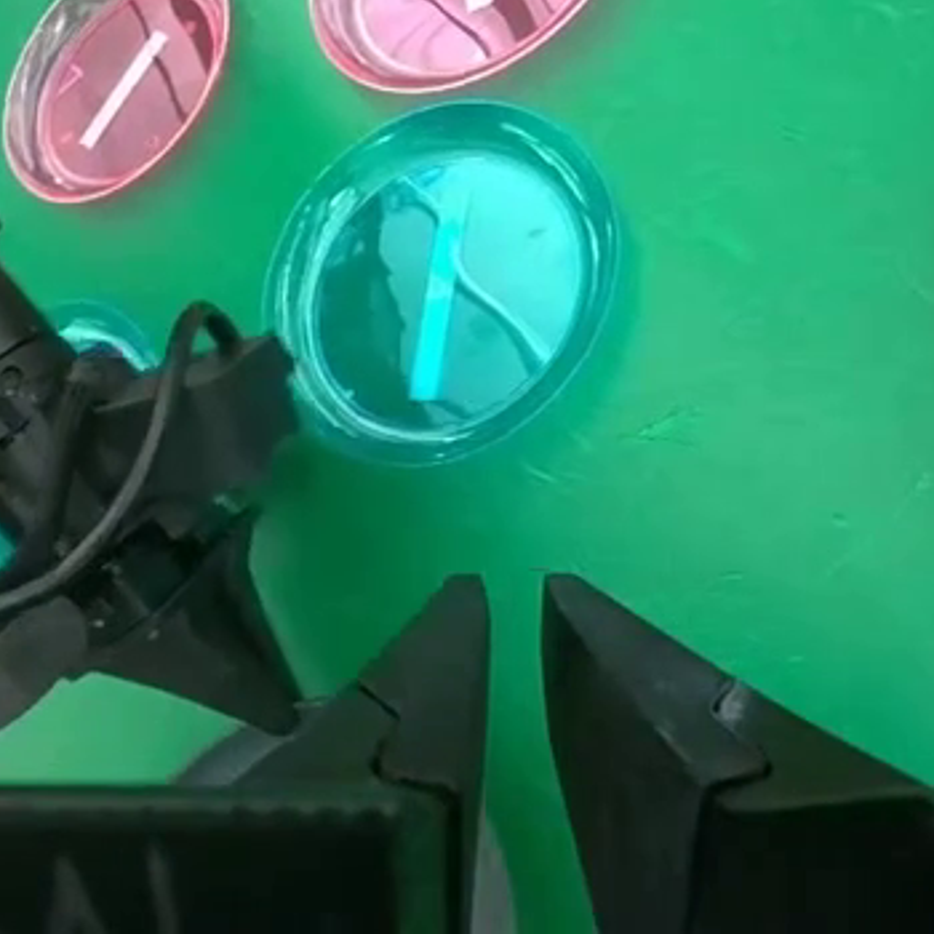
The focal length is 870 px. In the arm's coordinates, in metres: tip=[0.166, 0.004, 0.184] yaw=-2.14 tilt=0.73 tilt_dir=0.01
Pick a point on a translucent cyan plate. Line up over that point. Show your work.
Translucent cyan plate: pixel (441, 278)
Going straight down, the gripper lands at: (723, 642)
Error right in the picture ≈ -0.101 m
Error up in the picture ≈ 0.149 m
Picture right, in the arm's axes = (cos(yaw), sin(yaw)) = (cos(-2.14), sin(-2.14)) = (-0.539, -0.842)
Picture up, in the arm's axes = (-sin(yaw), cos(yaw)) = (0.842, -0.539)
Move = error right · picture right + error up · picture up = -0.101 · (-0.539, -0.842) + 0.149 · (0.842, -0.539) = (0.180, 0.005) m
Goal = tip + move = (0.166, 0.004) + (0.180, 0.005) = (0.346, 0.009) m
Length of the move = √(0.180² + 0.005²) = 0.180 m
Already lined up (within 0.02 m)? 0.180 ≥ 0.02, so no
